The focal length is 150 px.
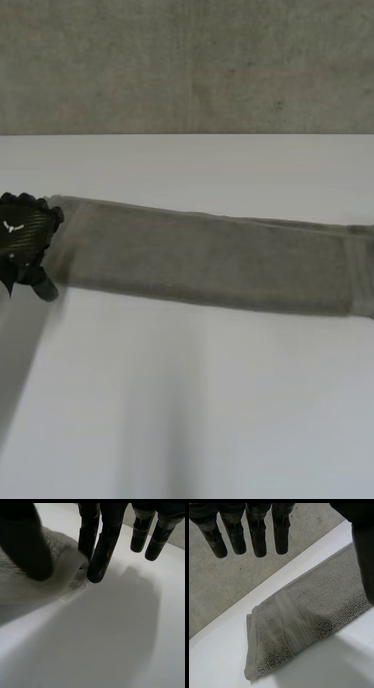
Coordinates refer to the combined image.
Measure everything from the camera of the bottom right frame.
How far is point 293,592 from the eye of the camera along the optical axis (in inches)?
12.52

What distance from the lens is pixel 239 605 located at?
56.9cm

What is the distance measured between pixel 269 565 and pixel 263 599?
0.242 meters

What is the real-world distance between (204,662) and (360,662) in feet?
1.114

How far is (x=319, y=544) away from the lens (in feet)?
2.016

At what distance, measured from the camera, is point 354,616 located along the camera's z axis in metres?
0.189

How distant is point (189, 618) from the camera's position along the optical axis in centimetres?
59.7

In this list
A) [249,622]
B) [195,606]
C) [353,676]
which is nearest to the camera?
[353,676]

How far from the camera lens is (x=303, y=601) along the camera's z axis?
0.871 feet

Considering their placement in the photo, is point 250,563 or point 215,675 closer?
point 215,675

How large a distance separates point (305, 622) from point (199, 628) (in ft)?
1.800

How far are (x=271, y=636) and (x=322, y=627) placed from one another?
0.083 m

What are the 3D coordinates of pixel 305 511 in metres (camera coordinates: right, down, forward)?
(0.108, -0.369, 0.661)

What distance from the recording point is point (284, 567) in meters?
0.651

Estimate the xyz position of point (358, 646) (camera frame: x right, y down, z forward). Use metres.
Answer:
(0.082, 0.054, 0.157)

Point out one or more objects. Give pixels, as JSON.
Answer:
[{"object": "flat woven band", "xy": [290, 619]}]

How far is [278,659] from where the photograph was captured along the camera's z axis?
19.2 cm

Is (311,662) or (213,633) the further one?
(213,633)
